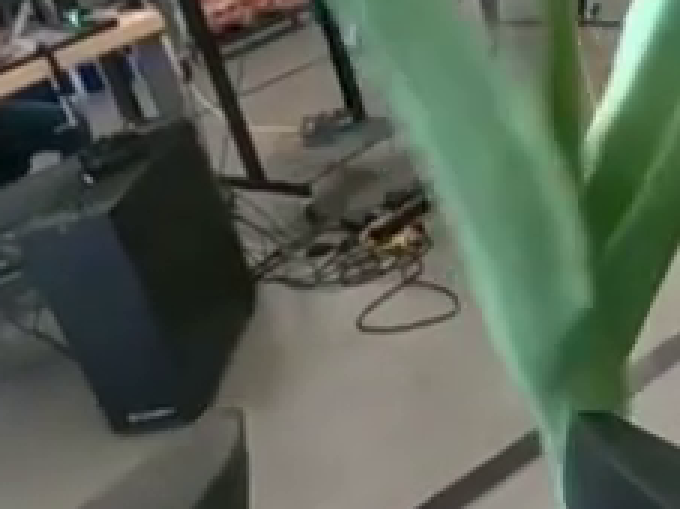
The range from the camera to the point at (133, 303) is 2.1 m.
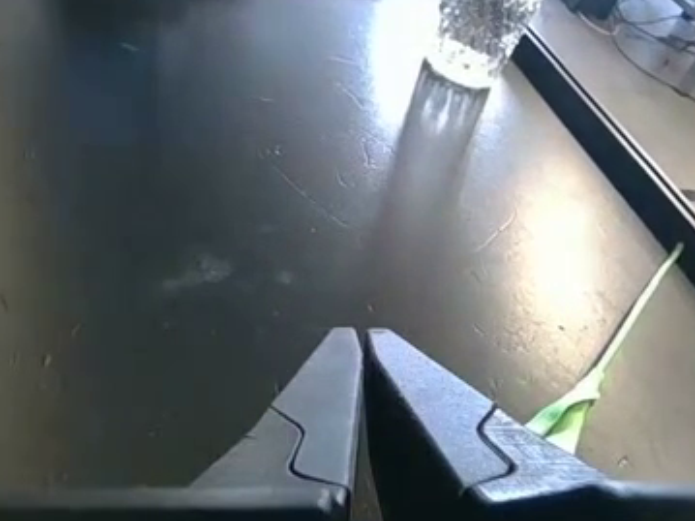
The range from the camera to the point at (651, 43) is 3.3 m.
